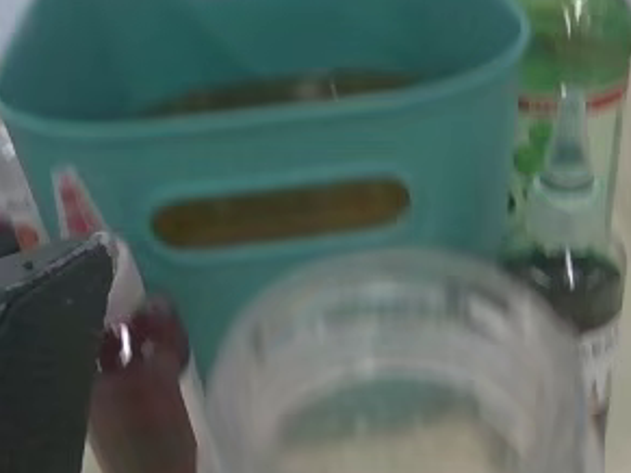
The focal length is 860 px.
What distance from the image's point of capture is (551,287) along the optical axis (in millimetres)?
251

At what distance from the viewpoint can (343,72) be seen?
0.469 meters

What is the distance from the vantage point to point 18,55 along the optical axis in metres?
0.298

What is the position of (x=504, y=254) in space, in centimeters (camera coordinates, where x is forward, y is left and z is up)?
(26.0, -5.7, -0.5)

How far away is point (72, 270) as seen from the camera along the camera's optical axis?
0.089 metres

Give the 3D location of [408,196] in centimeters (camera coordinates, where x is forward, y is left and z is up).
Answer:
(25.2, -2.7, 1.2)

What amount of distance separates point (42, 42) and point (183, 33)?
5.80 inches

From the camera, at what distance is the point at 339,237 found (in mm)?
254

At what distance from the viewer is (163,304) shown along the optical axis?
256 millimetres

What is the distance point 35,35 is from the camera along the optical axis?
1.053 feet

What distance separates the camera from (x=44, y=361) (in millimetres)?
79

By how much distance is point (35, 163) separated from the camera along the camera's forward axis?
0.252 metres

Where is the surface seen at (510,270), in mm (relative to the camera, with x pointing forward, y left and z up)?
(258, -58, -10)
